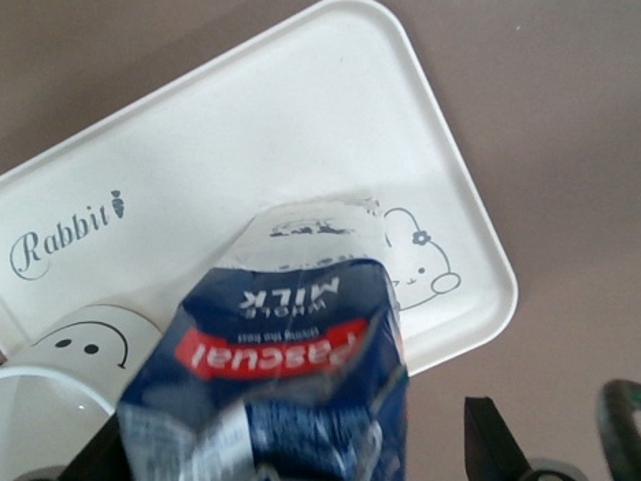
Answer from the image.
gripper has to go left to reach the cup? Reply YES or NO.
YES
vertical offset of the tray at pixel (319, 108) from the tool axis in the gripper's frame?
Up: 4in
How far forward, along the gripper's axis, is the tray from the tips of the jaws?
Approx. 6in
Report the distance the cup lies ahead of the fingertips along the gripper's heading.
Approx. 5in
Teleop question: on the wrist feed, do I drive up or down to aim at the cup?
Down
